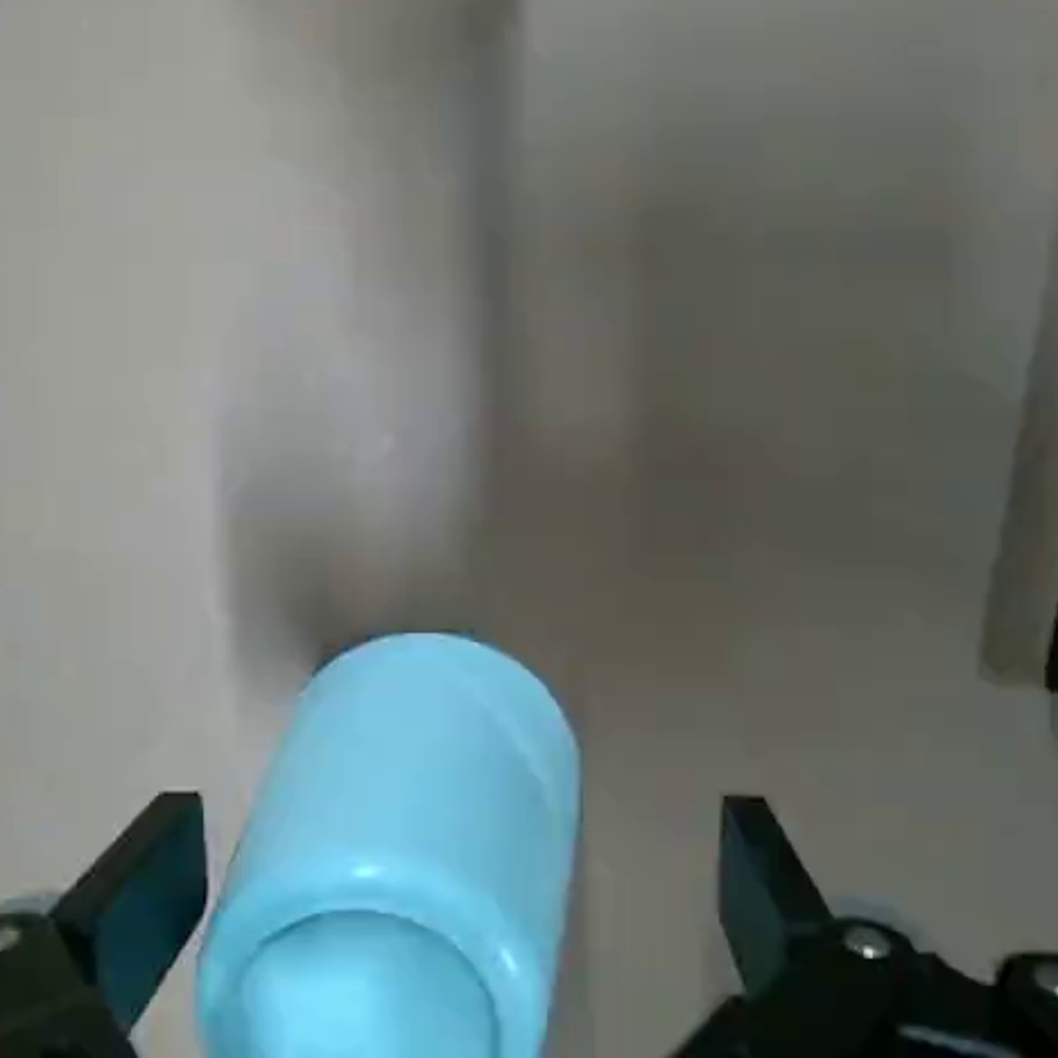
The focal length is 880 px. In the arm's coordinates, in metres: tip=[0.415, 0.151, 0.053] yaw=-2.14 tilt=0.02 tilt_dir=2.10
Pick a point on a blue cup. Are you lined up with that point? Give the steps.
Blue cup: at (394, 862)
Going straight down, the gripper lands at: (468, 812)
Gap right in the image ≈ -0.008 m
Gap up in the image ≈ 0.007 m (measured parallel to the ground, though from here the point appears below the landing spot)
Image right, in the arm's axes = (cos(yaw), sin(yaw)) = (cos(-2.14), sin(-2.14)) = (-0.539, -0.842)
Image up, in the arm's axes = (-sin(yaw), cos(yaw)) = (0.842, -0.539)
Move = gap right · image right + gap up · image up = -0.008 · (-0.539, -0.842) + 0.007 · (0.842, -0.539) = (0.010, 0.003) m
New position = tip + move = (0.415, 0.151) + (0.010, 0.003) = (0.425, 0.154) m
Distance to move = √(0.010² + 0.003²) = 0.010 m
Lined up (within 0.02 m)? 0.010 < 0.02, so yes
